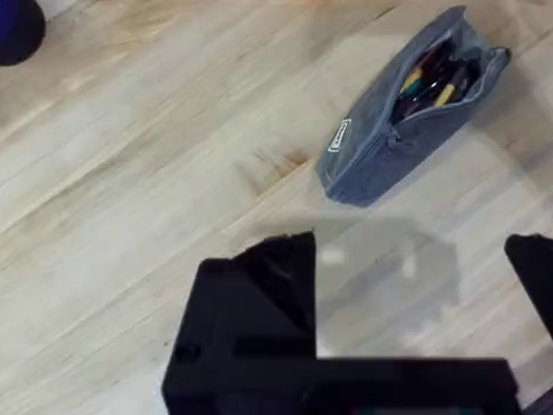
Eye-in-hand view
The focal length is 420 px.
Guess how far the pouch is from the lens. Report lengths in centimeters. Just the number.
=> 39.3
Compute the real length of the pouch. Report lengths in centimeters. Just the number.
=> 24.0
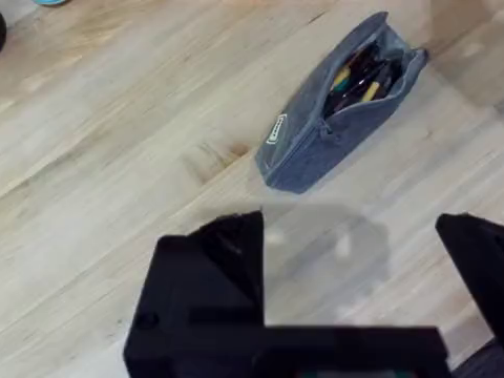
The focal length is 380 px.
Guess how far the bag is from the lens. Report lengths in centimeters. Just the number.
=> 39.5
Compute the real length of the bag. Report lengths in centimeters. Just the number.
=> 23.8
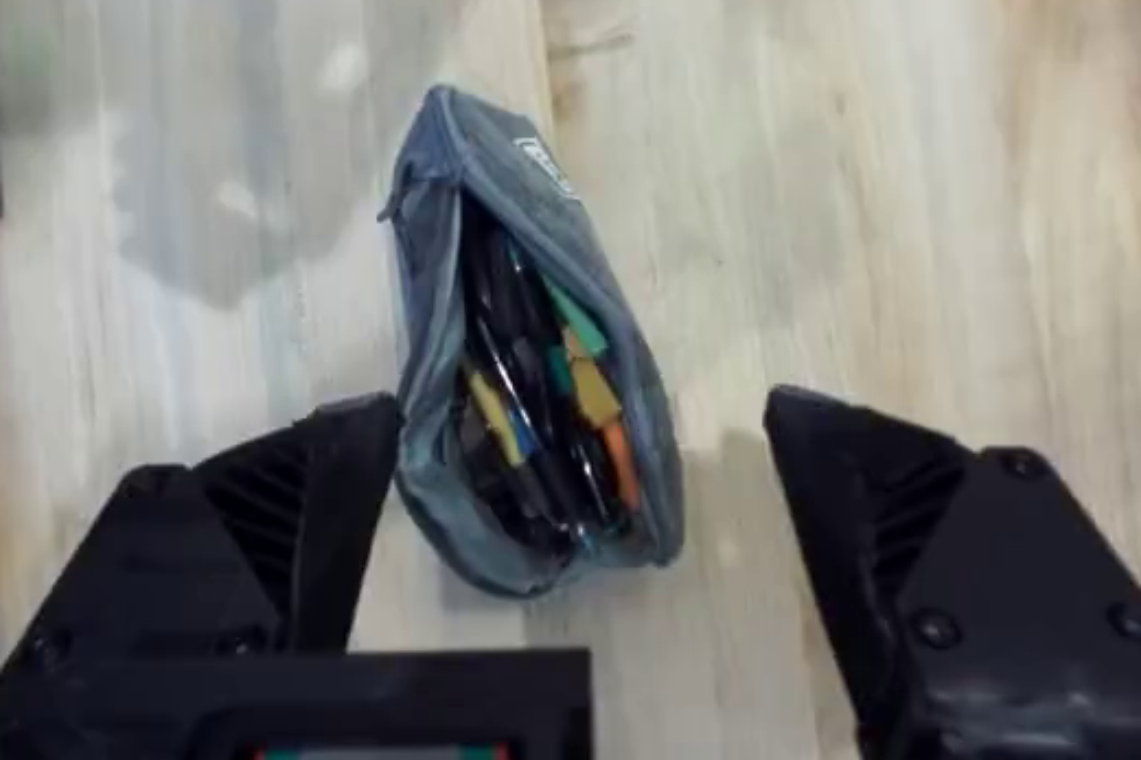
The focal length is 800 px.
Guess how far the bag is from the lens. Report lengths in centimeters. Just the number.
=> 31.5
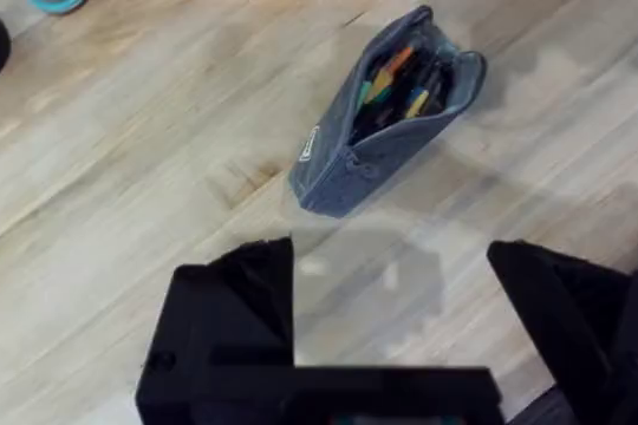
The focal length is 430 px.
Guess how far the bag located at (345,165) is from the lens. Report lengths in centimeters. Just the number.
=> 39.8
